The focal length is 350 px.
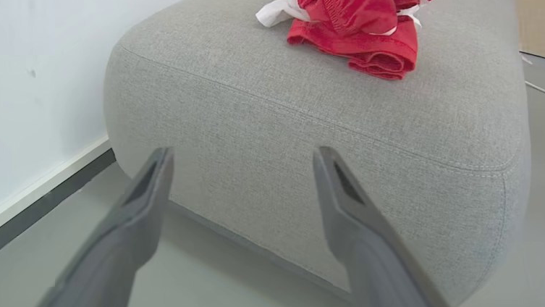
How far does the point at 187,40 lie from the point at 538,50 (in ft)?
4.661

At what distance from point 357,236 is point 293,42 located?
378 millimetres

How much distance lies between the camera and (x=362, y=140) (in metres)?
0.375

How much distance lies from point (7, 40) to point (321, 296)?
60.8cm

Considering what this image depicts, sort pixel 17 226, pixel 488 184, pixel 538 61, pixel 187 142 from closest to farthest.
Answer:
pixel 488 184
pixel 187 142
pixel 17 226
pixel 538 61

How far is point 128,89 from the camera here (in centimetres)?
46.2

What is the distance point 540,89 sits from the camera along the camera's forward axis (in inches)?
46.02

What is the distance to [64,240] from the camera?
58.7 centimetres

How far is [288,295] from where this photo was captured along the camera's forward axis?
1.872 feet

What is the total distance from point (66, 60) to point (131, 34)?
16.3 centimetres

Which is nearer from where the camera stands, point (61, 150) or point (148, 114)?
point (148, 114)

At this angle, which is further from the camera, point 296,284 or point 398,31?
point 296,284

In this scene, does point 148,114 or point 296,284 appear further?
point 296,284

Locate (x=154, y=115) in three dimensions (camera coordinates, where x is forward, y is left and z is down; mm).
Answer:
(457, 155, -51)

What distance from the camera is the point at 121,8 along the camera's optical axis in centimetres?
61.6

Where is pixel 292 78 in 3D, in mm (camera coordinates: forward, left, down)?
(407, -25, -86)

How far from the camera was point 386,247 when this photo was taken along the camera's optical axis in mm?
90

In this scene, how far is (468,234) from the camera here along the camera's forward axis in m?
0.366

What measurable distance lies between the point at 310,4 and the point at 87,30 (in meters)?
0.390

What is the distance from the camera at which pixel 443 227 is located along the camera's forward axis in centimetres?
36.7

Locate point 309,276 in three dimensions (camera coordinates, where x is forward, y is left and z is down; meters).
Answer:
(0.516, -0.055, 0.178)

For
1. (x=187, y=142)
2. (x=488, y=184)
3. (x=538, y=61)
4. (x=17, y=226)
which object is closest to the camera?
(x=488, y=184)

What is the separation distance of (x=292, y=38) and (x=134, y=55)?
0.688 feet
